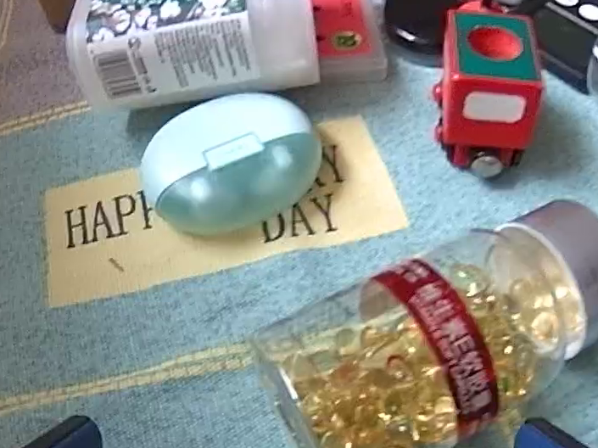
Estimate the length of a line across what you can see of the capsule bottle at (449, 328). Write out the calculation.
Actual size ≈ 4.2 cm
Edge pixels: (414, 256), (494, 421)
Size in pixels = √((494 − 414)² + (421 − 256)²) = 183 px
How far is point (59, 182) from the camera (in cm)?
22.0
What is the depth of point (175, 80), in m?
0.202
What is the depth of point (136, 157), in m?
0.223
